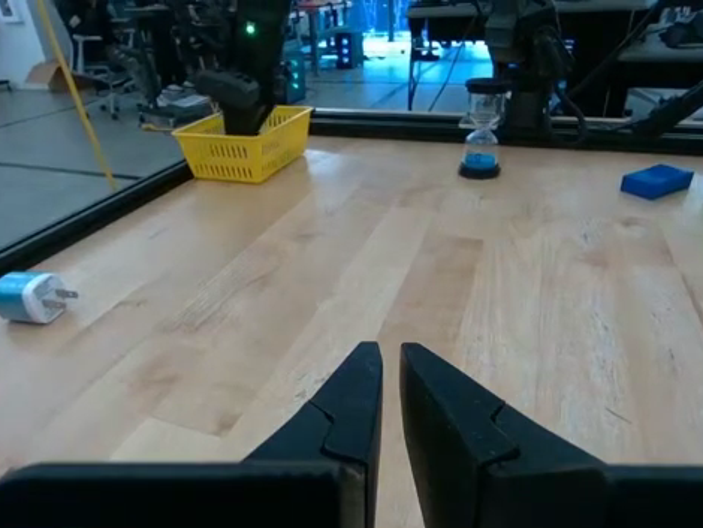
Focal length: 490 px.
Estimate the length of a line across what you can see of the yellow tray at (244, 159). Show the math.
Physical size ≈ 15.4 cm
Opposite edges: (184, 155), (307, 140)
Size in pixels = √((307 - 184)² + (155 - 140)²) = 124 px
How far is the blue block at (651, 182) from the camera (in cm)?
49.7
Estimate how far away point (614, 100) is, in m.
0.898
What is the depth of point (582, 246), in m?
0.383
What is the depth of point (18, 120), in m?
4.637
